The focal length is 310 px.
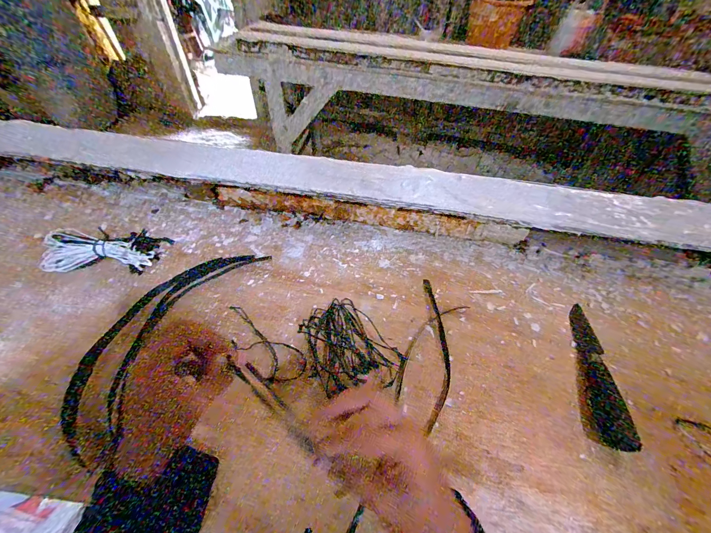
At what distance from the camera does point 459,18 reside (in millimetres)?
1848

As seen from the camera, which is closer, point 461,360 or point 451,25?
point 461,360

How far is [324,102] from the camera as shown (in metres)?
1.372

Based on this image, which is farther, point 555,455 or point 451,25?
point 451,25

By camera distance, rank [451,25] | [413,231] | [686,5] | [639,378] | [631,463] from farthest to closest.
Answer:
1. [451,25]
2. [686,5]
3. [413,231]
4. [639,378]
5. [631,463]

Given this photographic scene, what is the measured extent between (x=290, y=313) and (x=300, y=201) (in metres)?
0.221

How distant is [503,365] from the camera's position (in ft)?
1.332

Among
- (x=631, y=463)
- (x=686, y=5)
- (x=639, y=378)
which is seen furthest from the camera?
(x=686, y=5)

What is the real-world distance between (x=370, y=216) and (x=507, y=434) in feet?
1.226

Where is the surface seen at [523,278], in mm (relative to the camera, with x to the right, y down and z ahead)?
(273, 20, 500)

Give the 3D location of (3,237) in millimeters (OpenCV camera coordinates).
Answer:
(-603, -49, 528)

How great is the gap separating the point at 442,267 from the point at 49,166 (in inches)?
30.02

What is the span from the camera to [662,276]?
51.2 cm

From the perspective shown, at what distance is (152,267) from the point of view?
18.90 inches

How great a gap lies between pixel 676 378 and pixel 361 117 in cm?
136.9

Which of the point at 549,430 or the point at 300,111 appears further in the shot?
the point at 300,111

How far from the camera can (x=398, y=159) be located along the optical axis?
1.481m

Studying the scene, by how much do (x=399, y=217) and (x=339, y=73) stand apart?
104.6 cm

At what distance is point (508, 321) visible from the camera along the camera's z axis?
0.448 m

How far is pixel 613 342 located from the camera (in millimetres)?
434

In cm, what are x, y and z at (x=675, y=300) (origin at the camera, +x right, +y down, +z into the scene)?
(50.9, 5.4, 49.1)

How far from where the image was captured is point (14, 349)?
38.8 centimetres

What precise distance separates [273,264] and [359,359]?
0.213 meters
